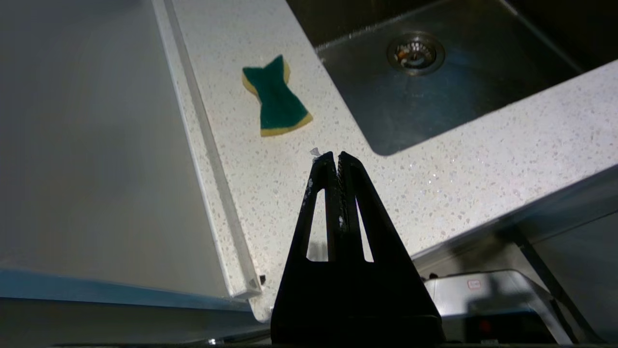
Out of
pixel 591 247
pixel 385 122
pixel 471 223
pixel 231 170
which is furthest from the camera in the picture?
pixel 591 247

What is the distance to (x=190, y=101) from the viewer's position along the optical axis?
33.3 cm

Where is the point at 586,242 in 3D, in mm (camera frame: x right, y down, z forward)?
(754, 168, 825)

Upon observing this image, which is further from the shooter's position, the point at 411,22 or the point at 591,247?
the point at 591,247

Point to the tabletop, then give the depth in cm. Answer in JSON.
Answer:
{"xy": [434, 188], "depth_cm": 30.7}

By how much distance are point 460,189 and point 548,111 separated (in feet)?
0.444

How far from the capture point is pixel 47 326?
0.120 meters

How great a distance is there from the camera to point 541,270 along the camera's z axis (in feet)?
3.237

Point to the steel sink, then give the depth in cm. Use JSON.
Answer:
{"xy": [449, 96], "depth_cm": 59.9}

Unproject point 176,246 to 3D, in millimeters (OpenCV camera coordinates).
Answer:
(-80, 41, 193)

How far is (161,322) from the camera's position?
0.197 meters

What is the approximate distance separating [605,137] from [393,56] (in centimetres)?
42.7

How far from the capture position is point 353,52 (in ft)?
2.233

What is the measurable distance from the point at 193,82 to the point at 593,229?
100.2cm

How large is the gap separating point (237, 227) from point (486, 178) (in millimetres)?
249

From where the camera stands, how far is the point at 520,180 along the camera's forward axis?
300 mm

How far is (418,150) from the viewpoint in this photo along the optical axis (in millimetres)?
325

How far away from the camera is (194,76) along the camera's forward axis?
0.390 meters

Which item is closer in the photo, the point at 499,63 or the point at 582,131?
the point at 582,131
